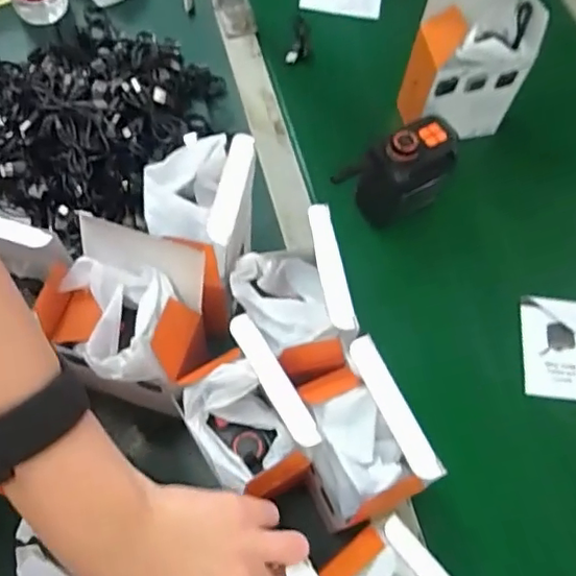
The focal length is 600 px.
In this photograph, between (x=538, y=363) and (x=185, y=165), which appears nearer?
(x=185, y=165)

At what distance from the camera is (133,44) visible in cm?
65.6

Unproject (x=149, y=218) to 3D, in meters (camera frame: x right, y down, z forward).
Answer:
(-0.103, -0.051, 0.446)

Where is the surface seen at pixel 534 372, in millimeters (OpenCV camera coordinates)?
(232, 80, 580)

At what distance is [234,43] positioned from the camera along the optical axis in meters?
0.744

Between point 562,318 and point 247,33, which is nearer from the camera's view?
point 562,318

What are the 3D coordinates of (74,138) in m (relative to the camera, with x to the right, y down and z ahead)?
(-0.206, -0.144, 0.577)

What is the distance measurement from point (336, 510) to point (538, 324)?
0.985 ft

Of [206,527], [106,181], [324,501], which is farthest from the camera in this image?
[106,181]

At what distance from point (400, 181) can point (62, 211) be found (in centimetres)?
32.8

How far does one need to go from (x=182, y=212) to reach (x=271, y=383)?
15.1cm

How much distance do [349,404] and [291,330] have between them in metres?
0.063

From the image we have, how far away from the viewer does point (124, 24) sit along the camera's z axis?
76.1 centimetres

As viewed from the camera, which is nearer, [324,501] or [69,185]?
[324,501]

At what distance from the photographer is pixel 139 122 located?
601mm

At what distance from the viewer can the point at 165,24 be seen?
756 millimetres

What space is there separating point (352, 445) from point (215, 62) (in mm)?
523

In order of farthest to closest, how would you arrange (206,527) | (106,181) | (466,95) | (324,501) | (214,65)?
(214,65), (466,95), (106,181), (324,501), (206,527)

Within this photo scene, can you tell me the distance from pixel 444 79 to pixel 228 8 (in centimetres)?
30.8

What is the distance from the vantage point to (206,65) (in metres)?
0.728

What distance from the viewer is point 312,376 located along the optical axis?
0.441 m

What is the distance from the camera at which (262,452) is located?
425 mm

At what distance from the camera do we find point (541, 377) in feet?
1.901
